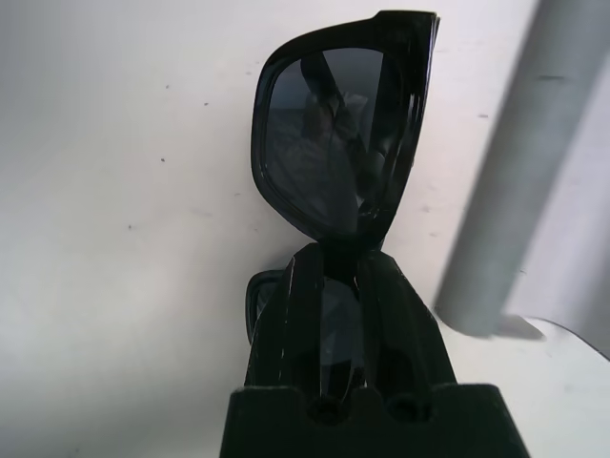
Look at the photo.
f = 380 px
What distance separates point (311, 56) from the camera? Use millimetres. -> Approx. 110 millimetres
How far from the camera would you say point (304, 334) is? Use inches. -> Approx. 3.3 inches
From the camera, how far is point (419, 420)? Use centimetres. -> Approx. 6.1 centimetres
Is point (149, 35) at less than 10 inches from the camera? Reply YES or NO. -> YES
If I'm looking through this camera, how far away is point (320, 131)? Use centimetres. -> Approx. 11.7 centimetres
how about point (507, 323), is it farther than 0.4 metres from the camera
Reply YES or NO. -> NO
